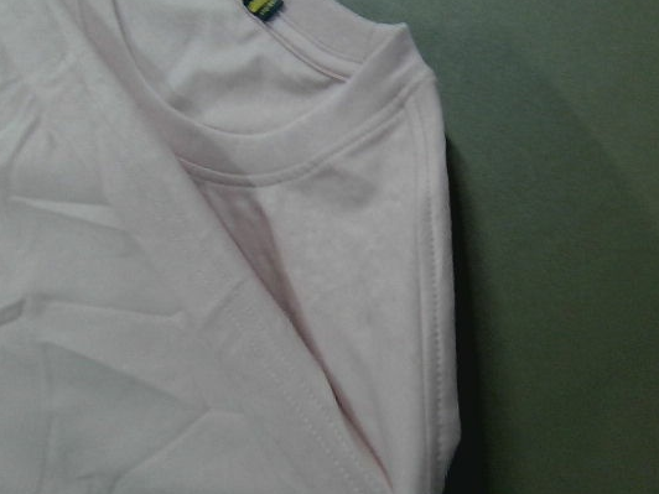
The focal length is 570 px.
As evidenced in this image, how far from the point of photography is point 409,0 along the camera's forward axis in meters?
0.223

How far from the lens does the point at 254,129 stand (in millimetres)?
233

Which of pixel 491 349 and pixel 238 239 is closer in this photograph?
pixel 491 349

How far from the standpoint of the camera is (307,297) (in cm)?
22.0

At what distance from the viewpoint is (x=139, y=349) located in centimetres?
24.3

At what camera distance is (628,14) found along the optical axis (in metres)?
0.203

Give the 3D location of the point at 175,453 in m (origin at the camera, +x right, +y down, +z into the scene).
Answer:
(-0.061, 0.082, 0.229)

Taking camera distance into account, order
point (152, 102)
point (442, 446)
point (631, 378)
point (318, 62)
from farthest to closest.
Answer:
point (152, 102) > point (318, 62) > point (631, 378) > point (442, 446)

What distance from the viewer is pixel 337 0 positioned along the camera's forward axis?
229 millimetres

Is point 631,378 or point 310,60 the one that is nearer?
point 631,378

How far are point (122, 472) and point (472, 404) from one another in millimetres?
144

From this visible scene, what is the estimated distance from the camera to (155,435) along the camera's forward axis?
9.22 inches

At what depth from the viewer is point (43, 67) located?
0.869ft

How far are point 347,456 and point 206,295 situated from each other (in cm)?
8.5

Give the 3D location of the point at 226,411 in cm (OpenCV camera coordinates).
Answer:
(-4.0, 6.4, 22.6)

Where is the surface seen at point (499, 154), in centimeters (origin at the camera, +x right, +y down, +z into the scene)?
(6.4, -3.5, 21.2)

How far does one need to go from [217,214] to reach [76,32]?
0.109 metres

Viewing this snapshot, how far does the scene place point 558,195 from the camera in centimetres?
20.6

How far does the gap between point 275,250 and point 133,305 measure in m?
0.068

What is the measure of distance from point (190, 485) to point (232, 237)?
98 mm

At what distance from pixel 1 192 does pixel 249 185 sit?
12.2cm

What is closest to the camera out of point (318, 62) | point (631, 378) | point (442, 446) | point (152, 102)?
point (442, 446)

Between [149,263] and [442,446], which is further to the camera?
[149,263]
